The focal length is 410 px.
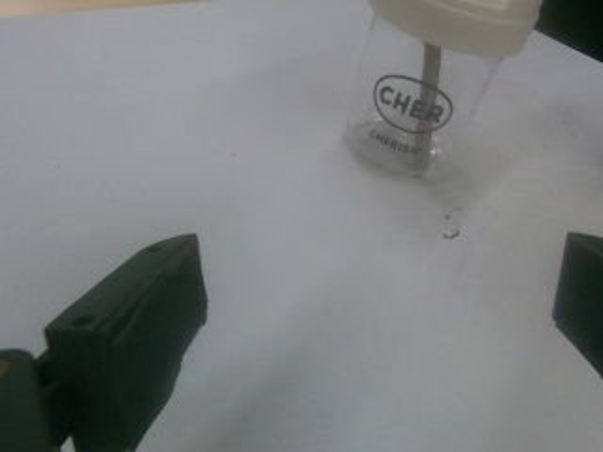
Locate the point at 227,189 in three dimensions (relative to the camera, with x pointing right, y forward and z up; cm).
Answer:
(-3.8, 21.8, 1.9)

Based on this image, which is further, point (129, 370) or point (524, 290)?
point (524, 290)

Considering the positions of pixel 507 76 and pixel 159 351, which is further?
pixel 507 76

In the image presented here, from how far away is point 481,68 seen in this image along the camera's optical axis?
20.2 centimetres

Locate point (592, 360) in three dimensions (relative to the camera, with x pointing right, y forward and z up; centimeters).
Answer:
(5.8, 7.6, -2.7)

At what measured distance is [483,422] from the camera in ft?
0.51

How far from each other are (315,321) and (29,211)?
0.441 ft

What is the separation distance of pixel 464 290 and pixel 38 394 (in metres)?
0.18

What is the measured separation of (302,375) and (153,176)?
0.416 ft

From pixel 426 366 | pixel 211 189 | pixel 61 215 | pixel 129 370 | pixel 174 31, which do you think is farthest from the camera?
pixel 174 31

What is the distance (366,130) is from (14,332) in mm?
191

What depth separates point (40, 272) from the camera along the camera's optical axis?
171mm

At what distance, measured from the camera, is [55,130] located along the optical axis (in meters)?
0.23

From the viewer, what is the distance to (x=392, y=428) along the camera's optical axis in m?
0.15

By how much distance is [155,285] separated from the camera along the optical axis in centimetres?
7.5

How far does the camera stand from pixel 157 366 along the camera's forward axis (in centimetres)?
7.4

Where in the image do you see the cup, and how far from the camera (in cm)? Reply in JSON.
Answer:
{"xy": [419, 113], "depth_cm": 21.6}

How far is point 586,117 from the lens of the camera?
14.15 inches
